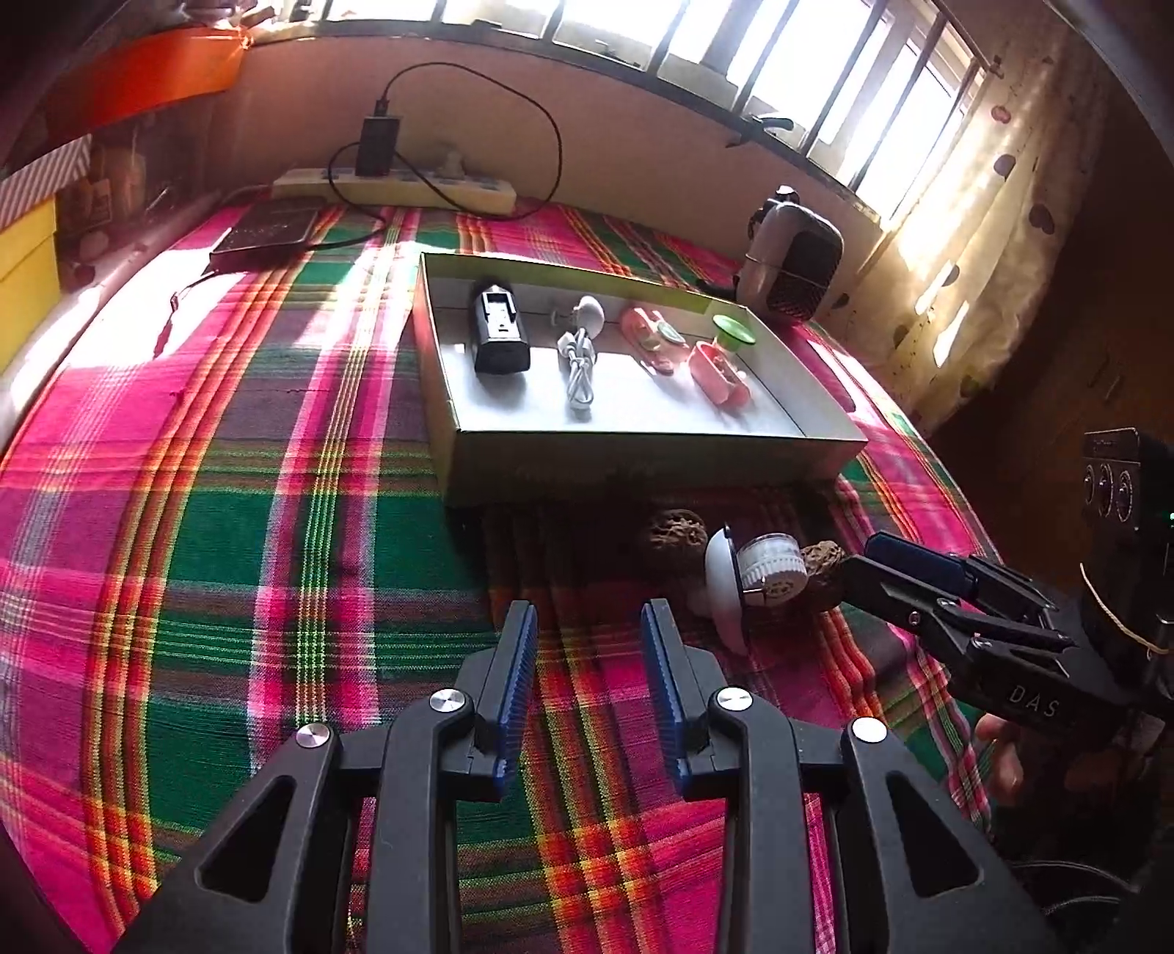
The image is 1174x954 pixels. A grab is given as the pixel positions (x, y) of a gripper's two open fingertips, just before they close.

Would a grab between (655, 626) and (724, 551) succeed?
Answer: Yes

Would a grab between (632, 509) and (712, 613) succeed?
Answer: No

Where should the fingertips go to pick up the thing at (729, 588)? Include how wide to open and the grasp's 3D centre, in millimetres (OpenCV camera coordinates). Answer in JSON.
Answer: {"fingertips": [[576, 564], [748, 597]], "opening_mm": 69, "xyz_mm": [29, 30, 158]}

